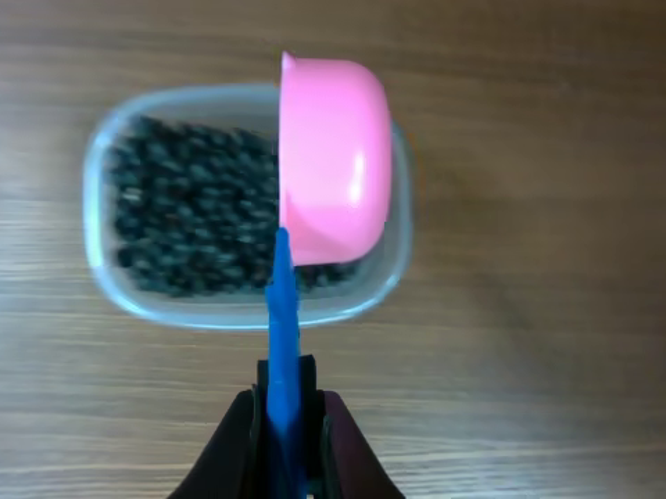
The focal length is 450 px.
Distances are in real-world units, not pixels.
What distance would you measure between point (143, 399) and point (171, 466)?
4.7 centimetres

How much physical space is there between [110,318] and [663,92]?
1.382 ft

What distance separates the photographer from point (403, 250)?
23.9 centimetres

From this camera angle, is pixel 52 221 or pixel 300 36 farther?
pixel 300 36

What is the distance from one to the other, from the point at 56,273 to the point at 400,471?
0.26 m

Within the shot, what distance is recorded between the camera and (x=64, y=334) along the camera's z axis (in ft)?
0.89

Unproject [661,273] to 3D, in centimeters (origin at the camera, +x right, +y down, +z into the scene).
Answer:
(23.5, 1.7, 34.4)

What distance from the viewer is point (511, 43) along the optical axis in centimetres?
32.9

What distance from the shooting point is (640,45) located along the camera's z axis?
1.140ft

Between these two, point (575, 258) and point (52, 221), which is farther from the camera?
point (575, 258)

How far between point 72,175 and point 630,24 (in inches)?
16.02

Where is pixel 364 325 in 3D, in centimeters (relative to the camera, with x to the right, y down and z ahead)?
(2.0, 5.1, 30.5)

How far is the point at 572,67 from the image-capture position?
0.34m

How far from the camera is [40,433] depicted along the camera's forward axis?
10.46 inches

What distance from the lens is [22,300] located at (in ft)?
0.87

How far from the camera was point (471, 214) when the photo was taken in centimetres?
32.0

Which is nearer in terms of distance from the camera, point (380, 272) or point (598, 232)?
point (380, 272)

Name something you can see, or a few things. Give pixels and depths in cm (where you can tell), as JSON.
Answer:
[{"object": "pink scoop", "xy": [333, 160], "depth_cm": 13.4}, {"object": "clear tub", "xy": [103, 167]}]
